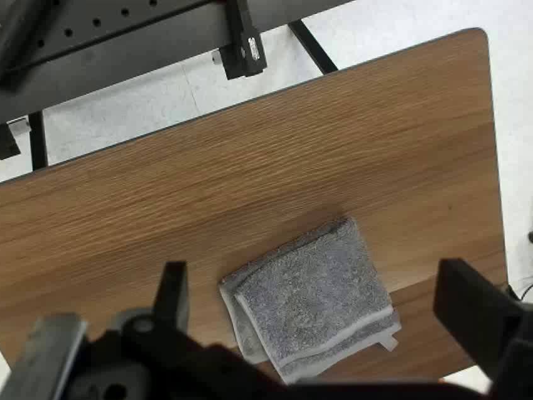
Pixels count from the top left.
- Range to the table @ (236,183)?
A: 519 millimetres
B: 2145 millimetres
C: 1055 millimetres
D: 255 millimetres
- A
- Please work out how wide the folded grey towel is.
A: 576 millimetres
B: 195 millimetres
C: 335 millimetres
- B
